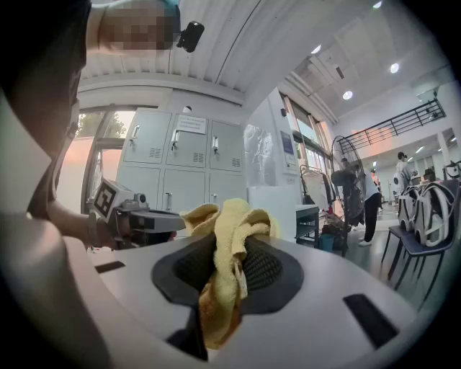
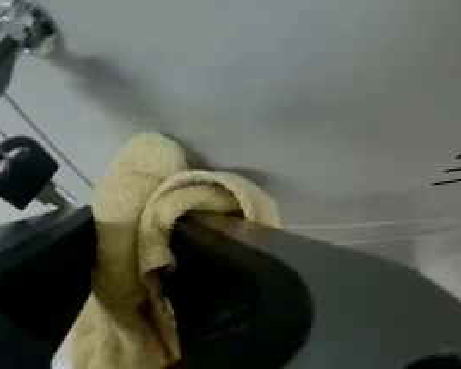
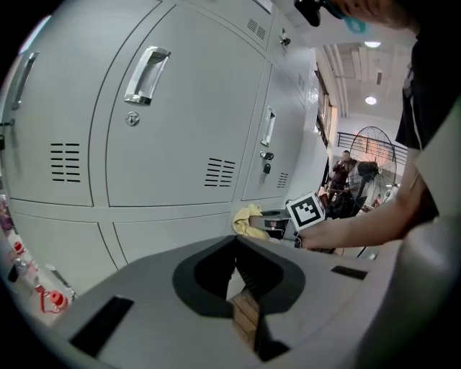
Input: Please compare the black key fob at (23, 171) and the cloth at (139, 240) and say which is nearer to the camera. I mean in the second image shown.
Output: black key fob
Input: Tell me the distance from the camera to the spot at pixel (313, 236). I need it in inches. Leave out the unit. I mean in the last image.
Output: 8.1
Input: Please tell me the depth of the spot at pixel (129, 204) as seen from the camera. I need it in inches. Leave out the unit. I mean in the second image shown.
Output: 3.6
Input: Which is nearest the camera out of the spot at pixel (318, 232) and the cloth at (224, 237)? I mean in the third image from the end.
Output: cloth at (224, 237)
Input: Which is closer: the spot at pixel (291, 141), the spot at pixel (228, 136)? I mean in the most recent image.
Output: spot at pixel (228, 136)
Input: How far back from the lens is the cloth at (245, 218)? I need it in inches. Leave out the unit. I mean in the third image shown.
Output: 11.9
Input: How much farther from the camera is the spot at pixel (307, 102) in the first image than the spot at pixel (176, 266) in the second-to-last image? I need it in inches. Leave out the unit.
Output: 108.1
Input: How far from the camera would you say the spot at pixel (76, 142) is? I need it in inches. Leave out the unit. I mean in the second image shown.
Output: 3.9
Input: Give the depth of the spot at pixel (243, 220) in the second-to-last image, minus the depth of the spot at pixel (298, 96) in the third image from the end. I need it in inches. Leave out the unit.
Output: -102.2
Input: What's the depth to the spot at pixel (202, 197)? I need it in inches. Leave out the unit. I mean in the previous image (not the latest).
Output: 4.0
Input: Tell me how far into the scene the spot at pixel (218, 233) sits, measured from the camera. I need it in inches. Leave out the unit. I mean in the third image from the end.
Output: 3.9
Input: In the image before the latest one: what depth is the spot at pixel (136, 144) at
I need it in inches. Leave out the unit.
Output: 3.7
